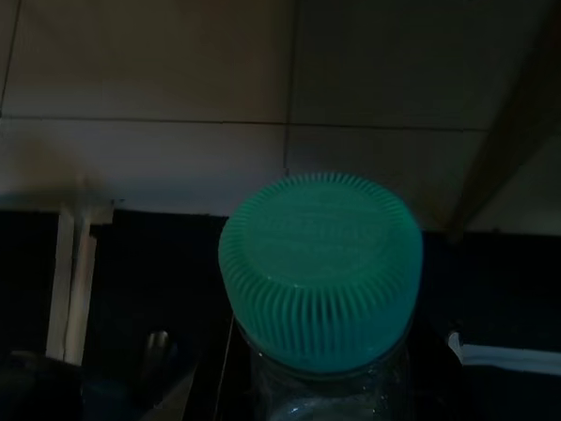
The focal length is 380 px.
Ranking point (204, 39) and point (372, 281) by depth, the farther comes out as point (204, 39).
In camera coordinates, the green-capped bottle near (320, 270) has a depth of 6 cm.
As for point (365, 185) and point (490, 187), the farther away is point (490, 187).
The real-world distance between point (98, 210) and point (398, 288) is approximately 70 cm.
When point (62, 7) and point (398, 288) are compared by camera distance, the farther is point (62, 7).
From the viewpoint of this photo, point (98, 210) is 67 cm away.
